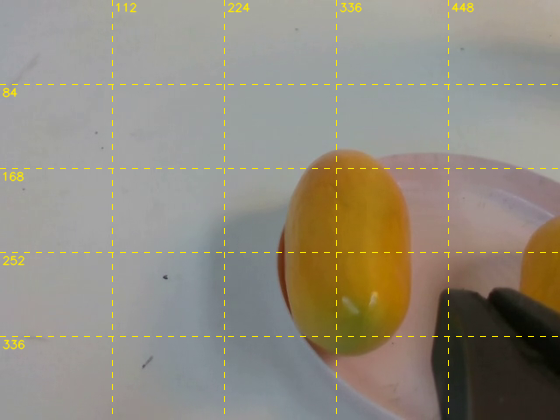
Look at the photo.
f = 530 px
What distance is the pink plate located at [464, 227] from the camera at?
30.2 cm
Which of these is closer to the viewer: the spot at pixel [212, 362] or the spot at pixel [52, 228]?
the spot at pixel [212, 362]
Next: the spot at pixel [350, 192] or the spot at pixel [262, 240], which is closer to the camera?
the spot at pixel [350, 192]
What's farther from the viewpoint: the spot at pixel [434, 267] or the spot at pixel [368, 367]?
the spot at pixel [434, 267]
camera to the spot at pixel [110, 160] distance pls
35.6 cm
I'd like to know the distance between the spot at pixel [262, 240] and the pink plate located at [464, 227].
11.5 cm
